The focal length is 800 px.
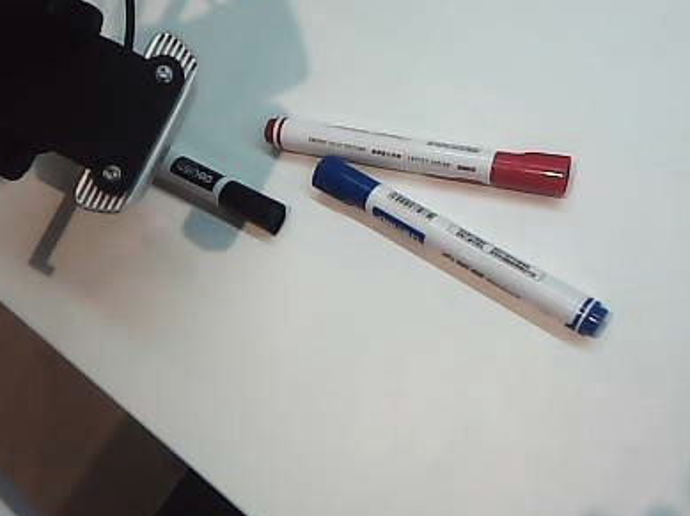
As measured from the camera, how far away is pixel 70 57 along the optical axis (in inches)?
12.44

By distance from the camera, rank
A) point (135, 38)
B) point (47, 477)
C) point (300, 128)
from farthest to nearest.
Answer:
point (47, 477) → point (135, 38) → point (300, 128)

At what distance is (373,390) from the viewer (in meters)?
0.355

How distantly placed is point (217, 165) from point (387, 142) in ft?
0.309

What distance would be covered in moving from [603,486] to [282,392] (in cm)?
14.0

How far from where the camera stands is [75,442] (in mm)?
1267

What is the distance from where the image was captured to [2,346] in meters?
1.357

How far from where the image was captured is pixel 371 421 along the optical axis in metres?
0.352

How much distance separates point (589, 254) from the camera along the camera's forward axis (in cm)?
34.4

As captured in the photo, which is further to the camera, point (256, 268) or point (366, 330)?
point (256, 268)

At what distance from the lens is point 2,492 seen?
40.9 centimetres

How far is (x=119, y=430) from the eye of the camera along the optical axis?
4.097ft

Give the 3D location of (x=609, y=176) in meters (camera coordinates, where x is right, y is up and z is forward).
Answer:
(0.112, 0.035, 0.350)

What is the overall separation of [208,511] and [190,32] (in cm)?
74.1

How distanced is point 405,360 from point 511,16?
168 mm

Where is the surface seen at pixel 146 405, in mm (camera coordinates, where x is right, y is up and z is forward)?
(-96, -71, 386)

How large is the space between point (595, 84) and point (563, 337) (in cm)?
11.4

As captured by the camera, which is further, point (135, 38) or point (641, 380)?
point (135, 38)

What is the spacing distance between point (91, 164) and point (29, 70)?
0.147ft

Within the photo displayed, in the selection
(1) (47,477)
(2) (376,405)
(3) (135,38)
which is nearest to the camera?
(2) (376,405)

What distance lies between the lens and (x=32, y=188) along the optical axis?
44.1 cm

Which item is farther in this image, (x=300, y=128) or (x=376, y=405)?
(x=300, y=128)

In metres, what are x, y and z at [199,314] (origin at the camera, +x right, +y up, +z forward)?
(-0.071, -0.028, 0.390)
